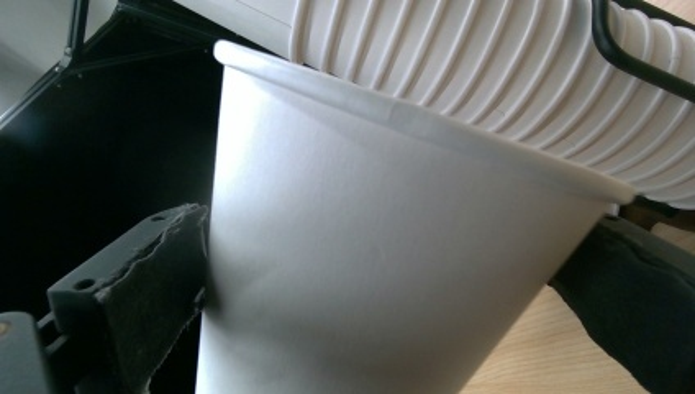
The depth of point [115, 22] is 143.2 cm.
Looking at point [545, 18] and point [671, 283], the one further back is point [545, 18].
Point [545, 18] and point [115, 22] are 174.9 cm apart.
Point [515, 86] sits 17.0 cm from the camera.
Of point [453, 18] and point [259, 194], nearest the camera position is point [259, 194].
